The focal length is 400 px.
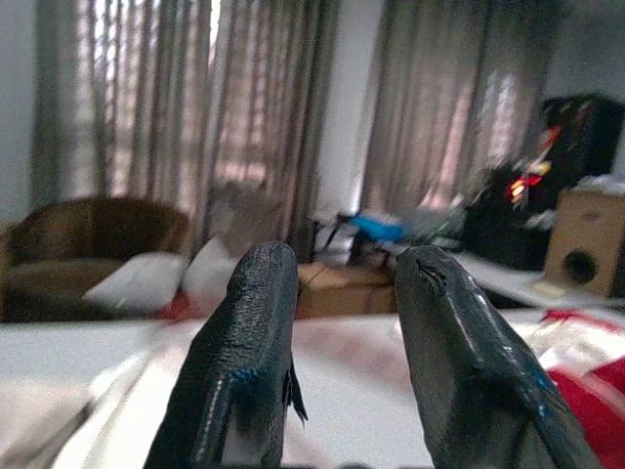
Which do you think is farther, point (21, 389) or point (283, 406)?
point (21, 389)

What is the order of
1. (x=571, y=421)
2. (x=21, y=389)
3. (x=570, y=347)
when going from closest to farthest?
(x=571, y=421) < (x=21, y=389) < (x=570, y=347)

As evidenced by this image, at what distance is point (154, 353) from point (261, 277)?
291 mm

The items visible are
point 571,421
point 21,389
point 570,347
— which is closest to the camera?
point 571,421

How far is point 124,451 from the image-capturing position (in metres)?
0.230

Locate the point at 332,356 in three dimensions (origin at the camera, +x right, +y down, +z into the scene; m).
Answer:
(0.025, 0.177, 0.594)

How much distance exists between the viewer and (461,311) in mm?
70

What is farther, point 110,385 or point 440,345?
point 110,385

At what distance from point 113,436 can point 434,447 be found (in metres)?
0.234

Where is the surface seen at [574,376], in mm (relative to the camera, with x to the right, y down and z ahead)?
(272, 147, 419)

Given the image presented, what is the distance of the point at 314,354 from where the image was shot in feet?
1.932

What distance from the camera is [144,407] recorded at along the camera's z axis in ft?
0.868

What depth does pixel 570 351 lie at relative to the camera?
0.592m

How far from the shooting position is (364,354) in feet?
2.018

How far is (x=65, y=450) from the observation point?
9.36 inches

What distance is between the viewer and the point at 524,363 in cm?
6.2

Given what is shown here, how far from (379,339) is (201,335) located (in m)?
0.650

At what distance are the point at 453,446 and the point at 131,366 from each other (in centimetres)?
29.7

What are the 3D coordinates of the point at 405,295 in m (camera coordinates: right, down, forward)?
(0.021, 0.014, 0.093)

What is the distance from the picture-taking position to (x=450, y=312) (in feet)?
0.231

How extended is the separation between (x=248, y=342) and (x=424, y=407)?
41 mm

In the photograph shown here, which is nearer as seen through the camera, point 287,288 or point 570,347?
point 287,288

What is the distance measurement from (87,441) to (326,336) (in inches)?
17.73
